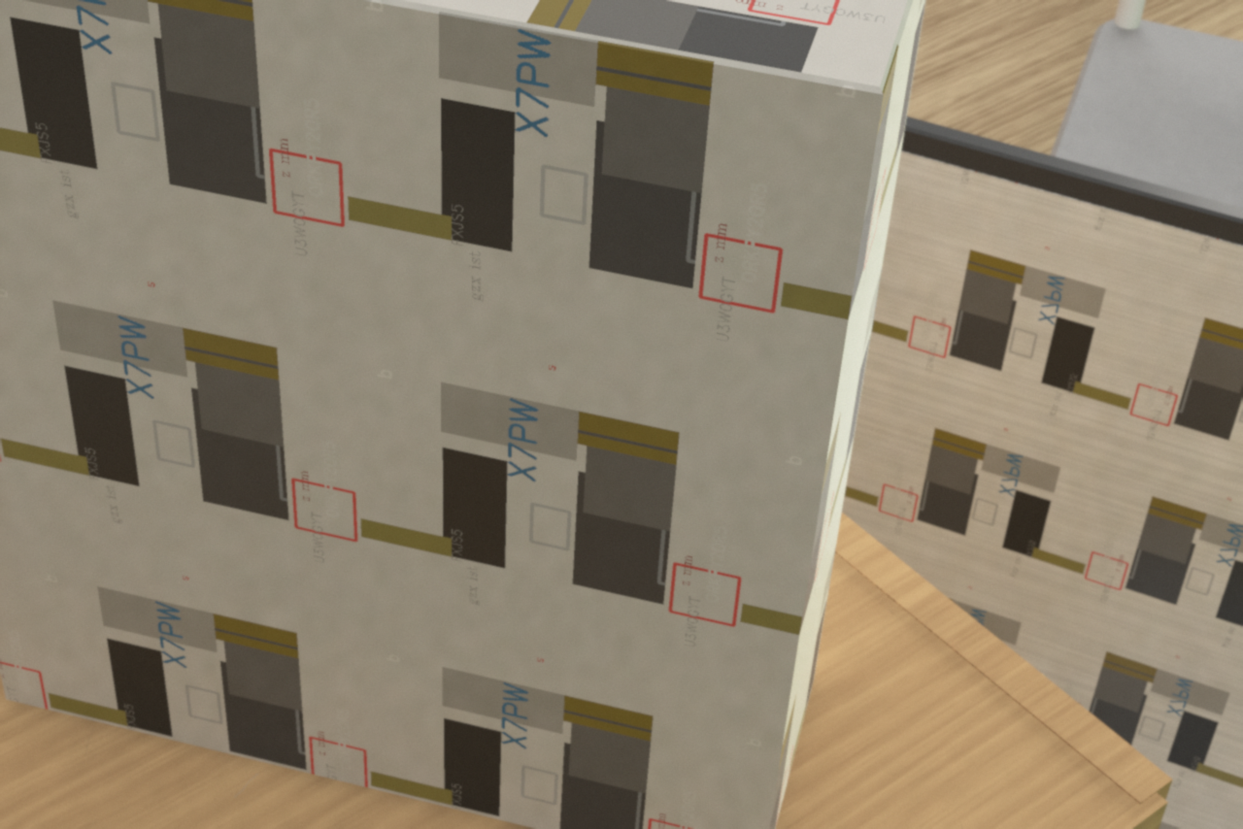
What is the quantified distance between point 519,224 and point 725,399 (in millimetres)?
49

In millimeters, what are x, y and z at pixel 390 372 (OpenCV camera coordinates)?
(-43, -8, 396)

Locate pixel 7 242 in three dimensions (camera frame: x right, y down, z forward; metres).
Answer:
(-0.116, -0.033, 0.400)

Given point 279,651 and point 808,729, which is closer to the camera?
point 279,651

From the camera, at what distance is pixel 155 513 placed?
438 mm

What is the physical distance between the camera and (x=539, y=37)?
0.341 metres

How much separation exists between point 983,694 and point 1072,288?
230mm

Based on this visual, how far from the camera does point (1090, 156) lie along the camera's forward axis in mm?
2141

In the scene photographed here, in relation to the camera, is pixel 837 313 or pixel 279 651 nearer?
pixel 837 313

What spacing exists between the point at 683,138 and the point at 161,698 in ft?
0.671

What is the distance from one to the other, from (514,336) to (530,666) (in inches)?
3.40

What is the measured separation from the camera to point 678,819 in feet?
1.499

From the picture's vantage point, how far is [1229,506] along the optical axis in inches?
28.68

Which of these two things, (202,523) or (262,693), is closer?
(202,523)

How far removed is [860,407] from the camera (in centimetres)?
77.0

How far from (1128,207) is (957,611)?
0.661ft

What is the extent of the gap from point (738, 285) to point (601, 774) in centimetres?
13.7

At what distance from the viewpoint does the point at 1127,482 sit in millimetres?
741

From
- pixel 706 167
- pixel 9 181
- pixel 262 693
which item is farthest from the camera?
pixel 262 693

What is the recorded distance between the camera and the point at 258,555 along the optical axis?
438 millimetres

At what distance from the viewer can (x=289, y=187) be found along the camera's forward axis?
374mm

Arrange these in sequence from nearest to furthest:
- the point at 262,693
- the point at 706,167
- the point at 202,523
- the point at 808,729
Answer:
the point at 706,167
the point at 202,523
the point at 262,693
the point at 808,729

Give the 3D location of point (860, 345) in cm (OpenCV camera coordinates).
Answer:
(4.7, -1.4, 41.2)
